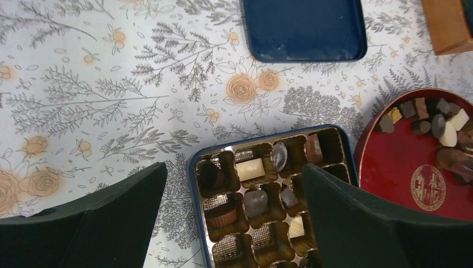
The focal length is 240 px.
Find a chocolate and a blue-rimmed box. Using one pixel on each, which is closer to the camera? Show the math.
Chocolate: at (419, 125), depth ≈ 35.9 cm
Blue-rimmed box: at (251, 243), depth ≈ 24.9 cm
Comparison: 24.9 < 35.9
Closer: blue-rimmed box
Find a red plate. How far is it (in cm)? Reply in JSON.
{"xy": [401, 176], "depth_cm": 35.5}
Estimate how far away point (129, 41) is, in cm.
27.9
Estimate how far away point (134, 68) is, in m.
0.277
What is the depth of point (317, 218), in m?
0.121
